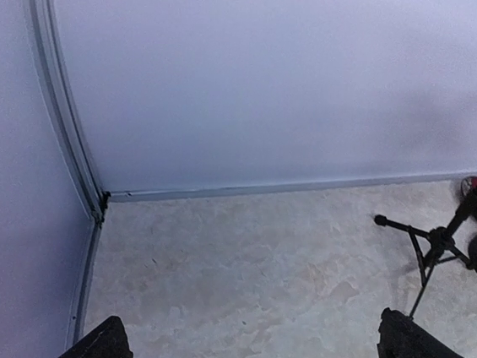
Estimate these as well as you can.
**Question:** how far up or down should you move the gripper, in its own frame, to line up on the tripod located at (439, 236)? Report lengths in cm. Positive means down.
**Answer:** 11.7

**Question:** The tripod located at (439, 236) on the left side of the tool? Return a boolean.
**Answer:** False

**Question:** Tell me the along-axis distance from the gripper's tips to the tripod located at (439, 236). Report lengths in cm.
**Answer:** 20.4

